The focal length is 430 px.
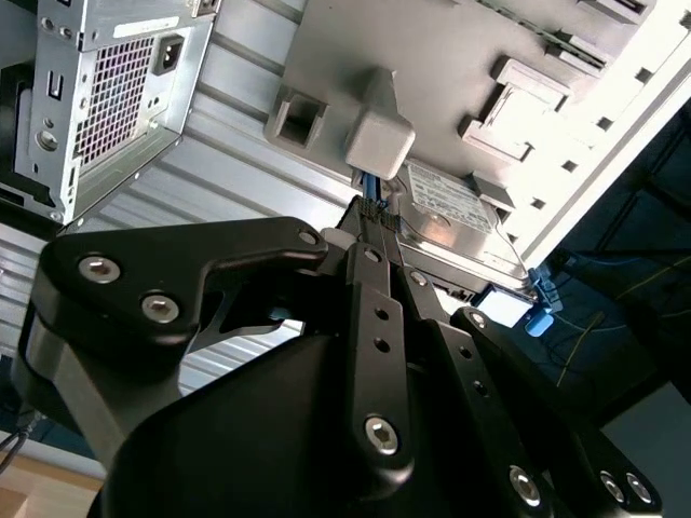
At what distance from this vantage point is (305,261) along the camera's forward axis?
0.108 m

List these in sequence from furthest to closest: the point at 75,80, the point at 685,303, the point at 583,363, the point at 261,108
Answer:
the point at 583,363 → the point at 685,303 → the point at 261,108 → the point at 75,80

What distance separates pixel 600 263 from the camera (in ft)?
4.336

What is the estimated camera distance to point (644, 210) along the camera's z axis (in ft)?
4.016

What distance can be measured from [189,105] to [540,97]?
269 millimetres

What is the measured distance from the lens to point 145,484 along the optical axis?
5.1cm

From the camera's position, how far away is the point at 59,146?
187 mm

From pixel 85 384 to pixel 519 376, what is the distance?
91 millimetres

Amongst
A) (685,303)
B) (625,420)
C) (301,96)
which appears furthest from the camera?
(625,420)

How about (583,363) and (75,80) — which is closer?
(75,80)

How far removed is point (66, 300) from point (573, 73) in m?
0.352

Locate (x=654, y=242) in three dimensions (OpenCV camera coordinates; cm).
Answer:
(94.1, -4.4, 127.8)

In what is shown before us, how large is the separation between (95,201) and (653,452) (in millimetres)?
1946

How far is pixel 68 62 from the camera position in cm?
16.8

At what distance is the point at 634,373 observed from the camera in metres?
1.590

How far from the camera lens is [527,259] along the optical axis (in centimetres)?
40.8

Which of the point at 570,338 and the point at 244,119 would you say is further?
the point at 570,338

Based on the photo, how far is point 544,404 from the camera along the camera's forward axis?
0.312ft

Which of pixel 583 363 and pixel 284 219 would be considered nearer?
pixel 284 219

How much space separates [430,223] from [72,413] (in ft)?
0.686

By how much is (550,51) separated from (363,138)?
7.31 inches

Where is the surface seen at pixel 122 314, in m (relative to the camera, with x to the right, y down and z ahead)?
(-0.035, 0.009, 0.067)

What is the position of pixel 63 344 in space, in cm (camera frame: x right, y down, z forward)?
(-4.7, 1.5, 7.1)
